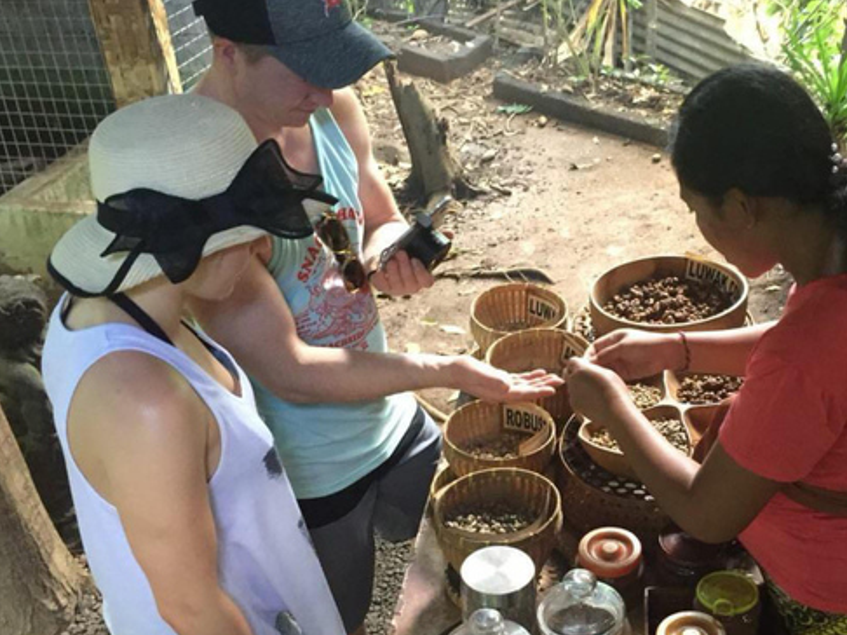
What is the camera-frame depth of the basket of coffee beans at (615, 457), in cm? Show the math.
Opposite edges: (584, 449), (691, 429)
True span across the line of sight ≈ 29.1 cm
Span in pixels = √((691 − 584)² + (449 − 429)²) = 109 px
Focal length ≈ 980 px
Depth = focal length × true span ÷ span in pixels = 980 × 29.1 ÷ 109 = 261.6 cm
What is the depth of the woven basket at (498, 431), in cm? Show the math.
Opposite edges: (441, 439), (557, 436)
True span across the line of sight ≈ 31.9 cm
Span in pixels = √((557 − 441)² + (439 − 436)²) = 116 px
Depth = focal length × true span ÷ span in pixels = 980 × 31.9 ÷ 116 = 269.5 cm
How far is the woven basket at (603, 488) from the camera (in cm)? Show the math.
Opposite edges: (563, 429), (661, 533)
True span across the line of sight ≈ 36.1 cm
Span in pixels = √((661 − 563)² + (533 − 429)²) = 143 px
Depth = focal length × true span ÷ span in pixels = 980 × 36.1 ÷ 143 = 247.4 cm
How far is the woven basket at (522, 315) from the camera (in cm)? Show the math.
Opposite edges: (470, 333), (564, 301)
True span across the line of sight ≈ 32.3 cm
Span in pixels = √((564 − 470)² + (333 − 301)²) = 99 px
Depth = focal length × true span ÷ span in pixels = 980 × 32.3 ÷ 99 = 319.7 cm
